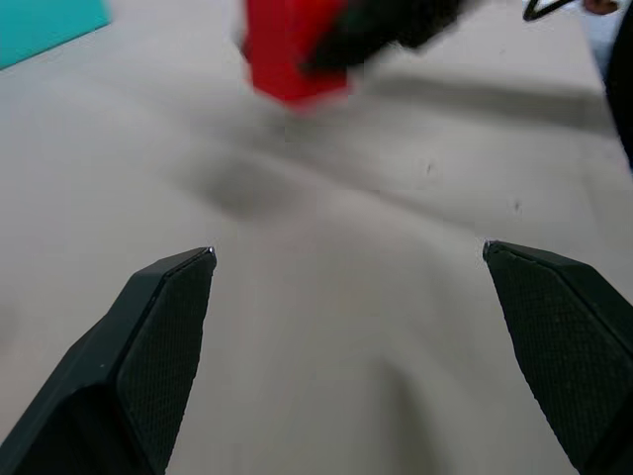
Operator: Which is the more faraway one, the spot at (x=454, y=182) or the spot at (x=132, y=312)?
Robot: the spot at (x=454, y=182)
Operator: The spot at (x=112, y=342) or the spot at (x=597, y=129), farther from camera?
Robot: the spot at (x=597, y=129)
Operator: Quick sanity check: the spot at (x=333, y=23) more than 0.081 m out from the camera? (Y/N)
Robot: Y
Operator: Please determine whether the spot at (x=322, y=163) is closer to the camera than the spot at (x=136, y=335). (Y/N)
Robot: N
